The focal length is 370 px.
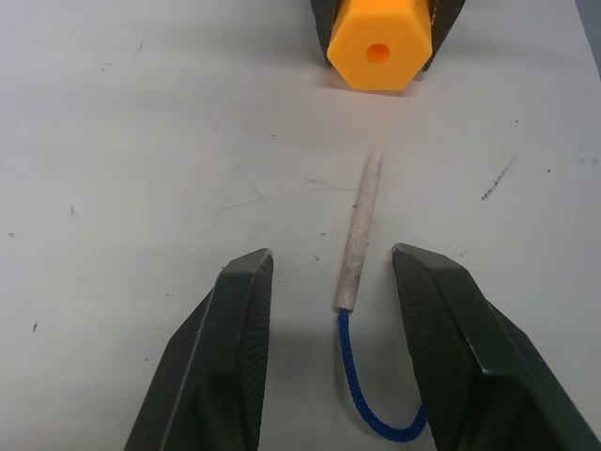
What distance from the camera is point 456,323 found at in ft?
0.208

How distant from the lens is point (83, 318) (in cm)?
10.0

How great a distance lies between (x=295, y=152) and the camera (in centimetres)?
11.9

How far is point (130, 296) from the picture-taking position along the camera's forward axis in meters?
0.101

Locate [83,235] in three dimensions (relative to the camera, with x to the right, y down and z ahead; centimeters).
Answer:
(-6.5, 0.3, 10.9)

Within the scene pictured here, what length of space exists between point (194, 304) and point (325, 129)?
68 mm

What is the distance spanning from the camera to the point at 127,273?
10.4 centimetres

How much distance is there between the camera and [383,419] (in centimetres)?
8.8

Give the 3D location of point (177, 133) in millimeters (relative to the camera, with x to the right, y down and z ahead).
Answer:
(-41, -30, 123)

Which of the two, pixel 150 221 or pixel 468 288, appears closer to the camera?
pixel 468 288

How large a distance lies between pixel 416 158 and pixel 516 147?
0.034 meters

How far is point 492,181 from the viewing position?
0.373ft

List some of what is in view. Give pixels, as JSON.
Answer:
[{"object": "lace", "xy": [346, 344]}]

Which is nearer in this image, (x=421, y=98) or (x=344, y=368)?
(x=344, y=368)

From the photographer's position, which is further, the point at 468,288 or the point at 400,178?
the point at 400,178

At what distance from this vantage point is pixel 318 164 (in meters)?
0.116

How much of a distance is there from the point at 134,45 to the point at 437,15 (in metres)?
0.111

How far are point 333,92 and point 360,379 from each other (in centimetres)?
9.2
